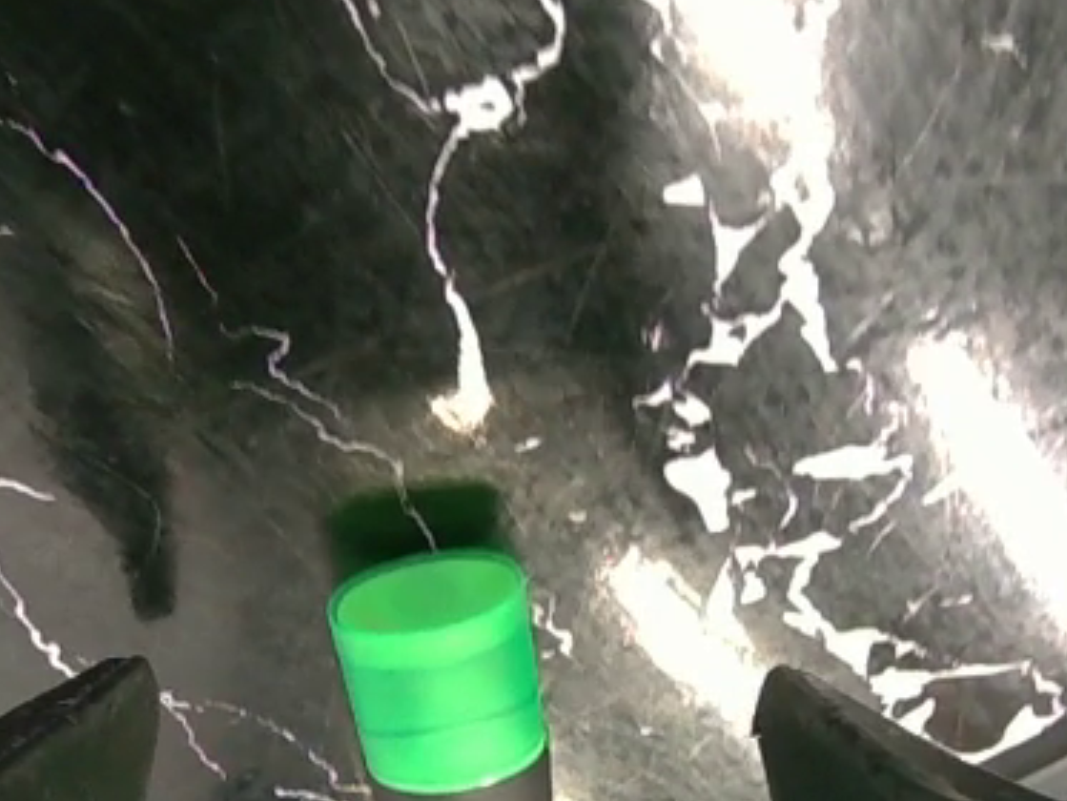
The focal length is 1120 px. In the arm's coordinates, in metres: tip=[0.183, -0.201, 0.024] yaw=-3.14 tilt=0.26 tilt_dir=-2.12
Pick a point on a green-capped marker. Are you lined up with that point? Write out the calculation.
Green-capped marker: at (433, 630)
Spot straight below the gripper: (459, 687)
Error right in the picture ≈ -0.003 m
Error up in the picture ≈ 0.011 m
Picture right, in the arm's axes = (cos(yaw), sin(yaw)) = (cos(-3.14), sin(-3.14)) = (-1.000, -0.002)
Picture up, in the arm's axes = (-sin(yaw), cos(yaw)) = (0.002, -1.000)
Move = error right × picture right + error up × picture up = -0.003 × (-1.000, -0.002) + 0.011 × (0.002, -1.000) = (0.003, -0.011) m
Target = tip + move = (0.183, -0.201) + (0.003, -0.011) = (0.186, -0.212) m
Distance to move = √(0.003² + (-0.011)²) = 0.011 m
Lined up (within 0.02 m)? 0.011 < 0.02, so yes
